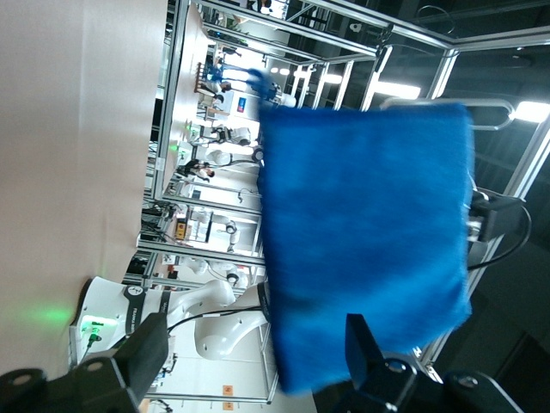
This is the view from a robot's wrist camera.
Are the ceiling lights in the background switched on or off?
The ceiling lights are switched on.
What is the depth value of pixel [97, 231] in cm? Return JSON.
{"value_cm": 84.2}
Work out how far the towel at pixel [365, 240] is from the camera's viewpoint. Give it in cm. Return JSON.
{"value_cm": 23.4}
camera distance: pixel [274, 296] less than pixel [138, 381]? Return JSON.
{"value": false}
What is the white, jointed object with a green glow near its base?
It is a robotic arm.
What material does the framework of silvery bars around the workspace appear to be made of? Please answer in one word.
Metal
